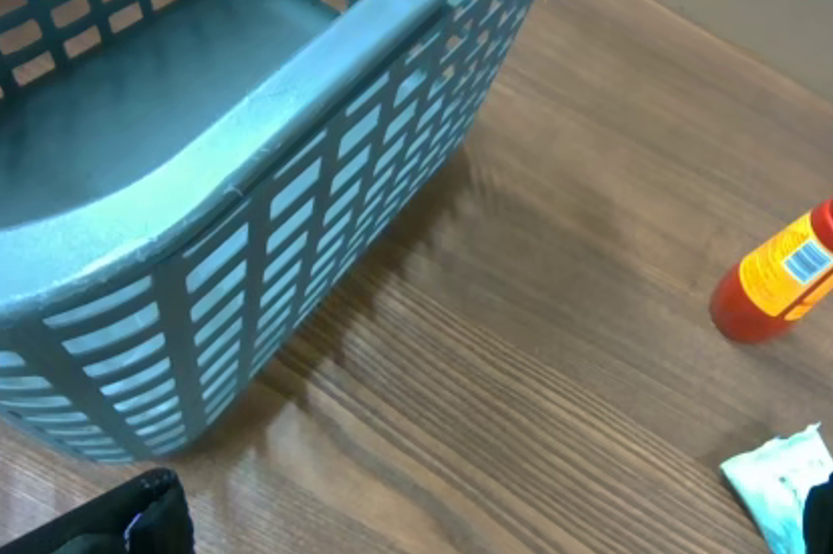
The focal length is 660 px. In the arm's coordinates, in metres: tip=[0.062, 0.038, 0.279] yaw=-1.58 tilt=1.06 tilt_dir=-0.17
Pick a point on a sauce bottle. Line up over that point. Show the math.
Sauce bottle: at (799, 268)
Spot straight below the gripper: below the picture
Gap right in the picture ≈ 0.263 m
Gap up in the picture ≈ 0.220 m
Picture right, in the arm's axes = (cos(yaw), sin(yaw)) = (cos(-1.58), sin(-1.58)) = (-0.009, -1.000)
Picture up, in the arm's axes = (-sin(yaw), cos(yaw)) = (1.000, -0.009)
Move = gap right · picture right + gap up · picture up = 0.263 · (-0.009, -1.000) + 0.220 · (1.000, -0.009) = (0.218, -0.265) m
New position = tip + move = (0.062, 0.038) + (0.218, -0.265) = (0.280, -0.227) m
Length of the move = √(0.218² + (-0.265)²) = 0.343 m
Lined up before moving (within 0.02 m)? 0.343 ≥ 0.02, so no
